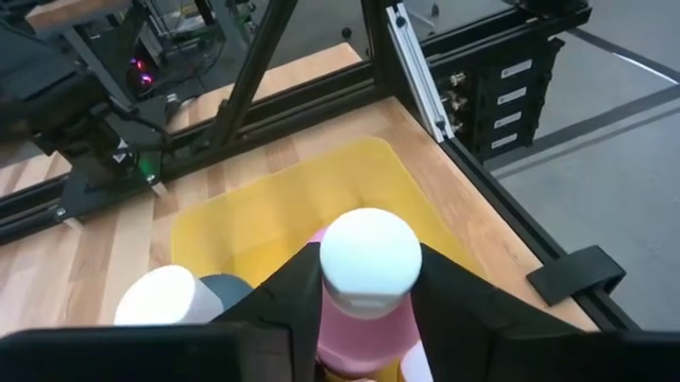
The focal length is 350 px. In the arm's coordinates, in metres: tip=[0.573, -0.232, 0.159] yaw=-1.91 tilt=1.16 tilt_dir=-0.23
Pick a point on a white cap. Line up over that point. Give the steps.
White cap: at (370, 249)
Going straight down, the gripper lands at: (373, 254)
Offset right in the image ≈ 0.001 m
Offset up in the image ≈ -0.010 m
Image right, in the arm's axes = (cos(yaw), sin(yaw)) = (cos(-1.91), sin(-1.91)) = (-0.333, -0.943)
Image up, in the arm's axes = (-sin(yaw), cos(yaw)) = (0.943, -0.333)
Move = offset right · image right + offset up · image up = 0.001 · (-0.333, -0.943) + (-0.010) · (0.943, -0.333) = (-0.010, 0.002) m
Goal = tip + move = (0.573, -0.232) + (-0.010, 0.002) = (0.563, -0.230) m
Distance to move = √((-0.010)² + 0.002²) = 0.010 m
Lined up already (within 0.02 m)? 0.010 < 0.02, so yes
